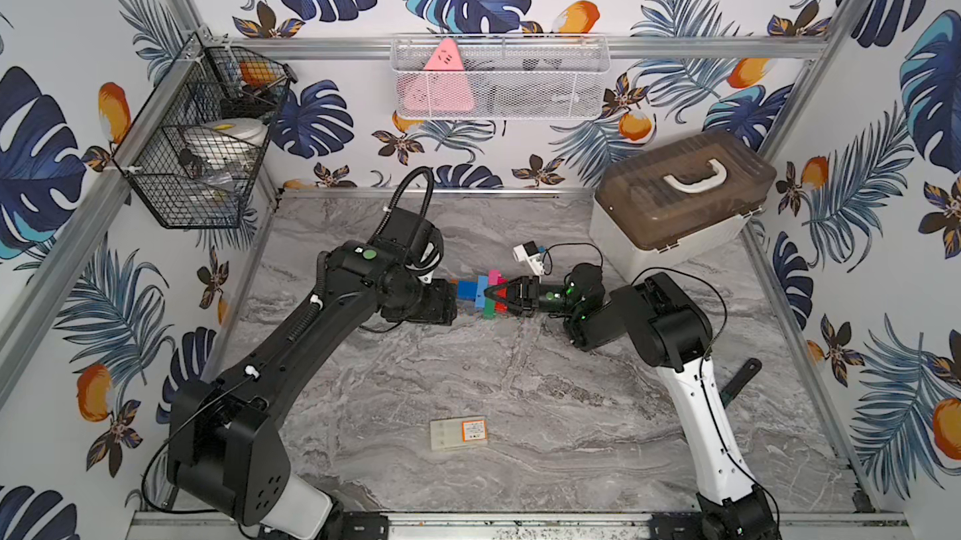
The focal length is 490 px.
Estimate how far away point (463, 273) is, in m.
1.100
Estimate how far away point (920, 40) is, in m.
0.767
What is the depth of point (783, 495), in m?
0.808
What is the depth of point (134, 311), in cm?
78.8
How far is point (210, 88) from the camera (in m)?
0.952
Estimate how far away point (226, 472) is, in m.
0.430
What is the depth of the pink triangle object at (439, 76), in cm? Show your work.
Endpoints: (439, 40), (439, 112)
Physical span ≈ 12.7 cm
Apparent span = 112 − 40 = 72 px
Depth = focal length × physical span ÷ apparent span = 490 × 12.7 ÷ 72 = 86.4 cm
